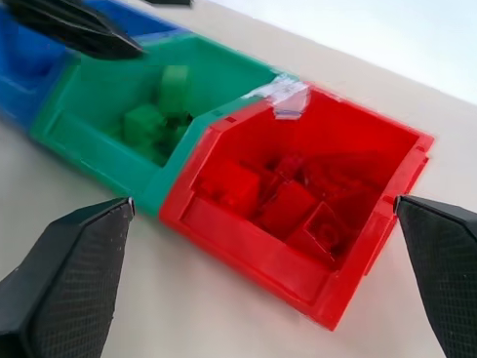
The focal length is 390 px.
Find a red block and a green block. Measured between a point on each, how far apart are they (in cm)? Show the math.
Red block: at (286, 199), depth ≈ 24.4 cm
Green block: at (80, 122), depth ≈ 26.2 cm
Gap across the image ≈ 14.8 cm
Depth gap = 26.2 - 24.4 = 1.8 cm
Distance = √(gap across the image² + depth gap²) = √(14.8² + 1.8²) = 14.9 cm
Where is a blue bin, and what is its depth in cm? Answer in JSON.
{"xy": [6, 63], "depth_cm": 33.6}
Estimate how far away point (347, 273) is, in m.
0.21
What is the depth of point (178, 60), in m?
0.35
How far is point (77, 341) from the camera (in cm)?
6.9
